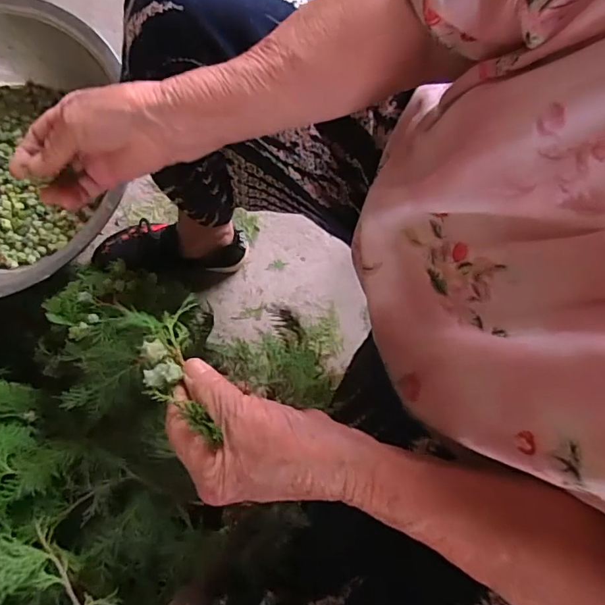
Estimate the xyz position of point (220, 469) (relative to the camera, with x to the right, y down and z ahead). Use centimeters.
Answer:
(-5.0, 9.2, 29.2)

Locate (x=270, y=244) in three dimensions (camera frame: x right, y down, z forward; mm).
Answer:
(-57, -98, 770)

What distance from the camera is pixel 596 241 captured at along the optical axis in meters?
0.244

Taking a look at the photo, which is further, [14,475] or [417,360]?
[14,475]

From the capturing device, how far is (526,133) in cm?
23.8

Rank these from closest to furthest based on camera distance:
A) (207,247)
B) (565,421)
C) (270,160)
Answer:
(565,421)
(270,160)
(207,247)

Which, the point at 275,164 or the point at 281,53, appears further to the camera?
the point at 275,164

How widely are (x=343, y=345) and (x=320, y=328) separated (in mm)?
42

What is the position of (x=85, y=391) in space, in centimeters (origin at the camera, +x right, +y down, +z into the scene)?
(-21.4, 8.4, 46.3)

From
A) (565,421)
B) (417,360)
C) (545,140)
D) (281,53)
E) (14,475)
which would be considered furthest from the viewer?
(14,475)

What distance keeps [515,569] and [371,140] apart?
0.299m

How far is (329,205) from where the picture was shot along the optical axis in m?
0.447

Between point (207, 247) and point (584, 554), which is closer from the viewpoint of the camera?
point (584, 554)

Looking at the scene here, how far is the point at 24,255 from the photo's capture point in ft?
2.276

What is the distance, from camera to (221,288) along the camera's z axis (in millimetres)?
743

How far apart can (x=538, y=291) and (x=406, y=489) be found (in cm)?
12.6

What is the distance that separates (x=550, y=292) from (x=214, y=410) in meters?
0.190

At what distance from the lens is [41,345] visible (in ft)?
1.969

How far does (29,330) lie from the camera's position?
0.625 m

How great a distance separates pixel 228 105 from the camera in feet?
1.005

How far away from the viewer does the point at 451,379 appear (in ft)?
1.076

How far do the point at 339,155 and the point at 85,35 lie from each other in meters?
0.471

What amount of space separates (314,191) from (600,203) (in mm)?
245
